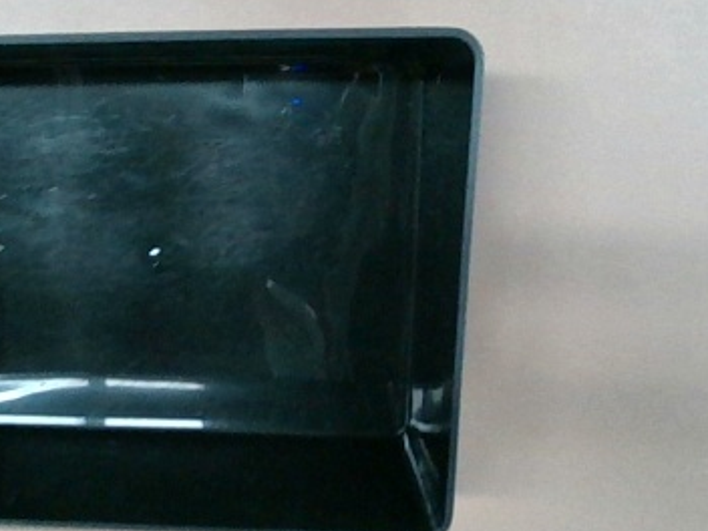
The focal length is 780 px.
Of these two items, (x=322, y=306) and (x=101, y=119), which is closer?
(x=101, y=119)

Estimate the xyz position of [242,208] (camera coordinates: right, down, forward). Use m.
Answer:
(-0.061, -0.031, 0.421)

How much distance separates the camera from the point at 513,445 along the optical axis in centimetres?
47.3

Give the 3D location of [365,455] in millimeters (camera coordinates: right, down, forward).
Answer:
(5, 105, 432)

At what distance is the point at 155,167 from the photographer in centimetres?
41.3

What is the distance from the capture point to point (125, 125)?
0.41 meters

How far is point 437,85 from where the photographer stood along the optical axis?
384 millimetres

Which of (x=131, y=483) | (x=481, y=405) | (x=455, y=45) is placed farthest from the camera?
(x=481, y=405)

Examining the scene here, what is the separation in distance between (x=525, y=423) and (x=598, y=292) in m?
0.09

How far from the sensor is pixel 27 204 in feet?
1.35

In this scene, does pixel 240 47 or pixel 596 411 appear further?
pixel 596 411

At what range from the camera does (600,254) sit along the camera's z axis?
0.45m

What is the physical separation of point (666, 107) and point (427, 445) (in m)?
0.22

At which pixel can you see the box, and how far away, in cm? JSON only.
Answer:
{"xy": [145, 491], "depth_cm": 38.2}

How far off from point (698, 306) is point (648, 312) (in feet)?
0.09

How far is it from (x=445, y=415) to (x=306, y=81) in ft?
0.60

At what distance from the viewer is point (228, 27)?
0.41 metres

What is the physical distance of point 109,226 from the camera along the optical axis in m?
0.42
